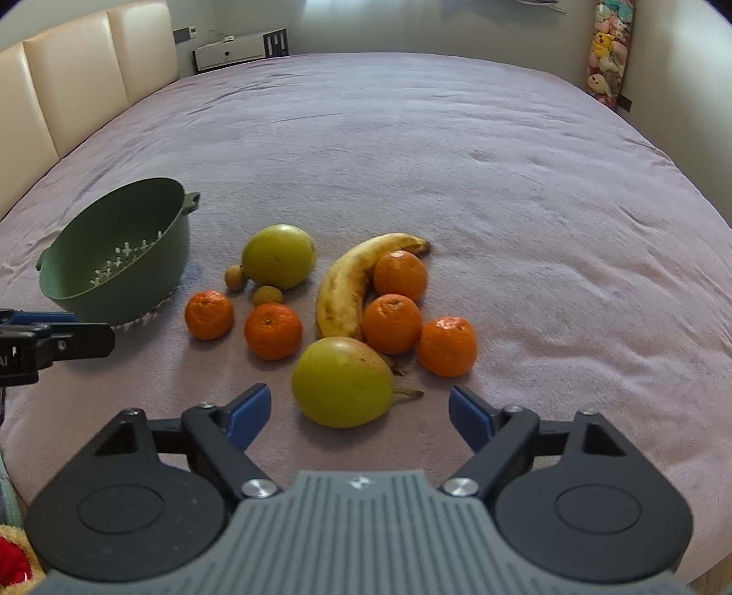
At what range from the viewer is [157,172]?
1.785 feet

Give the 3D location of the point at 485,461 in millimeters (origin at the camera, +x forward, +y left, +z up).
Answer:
(67, -28, -34)

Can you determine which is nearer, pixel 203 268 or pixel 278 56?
pixel 203 268

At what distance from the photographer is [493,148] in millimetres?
511

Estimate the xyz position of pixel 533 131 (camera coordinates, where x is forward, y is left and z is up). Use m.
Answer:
(0.586, -0.363, 0.373)

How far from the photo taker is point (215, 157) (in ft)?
1.80

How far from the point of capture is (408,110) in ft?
2.12

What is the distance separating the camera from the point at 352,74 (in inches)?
35.87

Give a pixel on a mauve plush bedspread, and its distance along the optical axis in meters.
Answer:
(457, 182), 0.433 meters

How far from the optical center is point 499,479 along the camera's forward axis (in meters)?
0.06

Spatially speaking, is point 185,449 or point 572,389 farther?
point 572,389

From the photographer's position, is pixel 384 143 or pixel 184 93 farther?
pixel 184 93

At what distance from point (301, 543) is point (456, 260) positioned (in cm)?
32.4

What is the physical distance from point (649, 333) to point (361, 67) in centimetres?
116.7

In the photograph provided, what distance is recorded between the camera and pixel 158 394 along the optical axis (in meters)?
0.26

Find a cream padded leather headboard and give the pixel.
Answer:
[82,82]

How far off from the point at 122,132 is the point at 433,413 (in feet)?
3.99

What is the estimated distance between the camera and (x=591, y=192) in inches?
16.89

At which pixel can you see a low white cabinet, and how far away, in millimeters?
(238, 46), 1475 millimeters

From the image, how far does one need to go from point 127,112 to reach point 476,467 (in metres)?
1.62
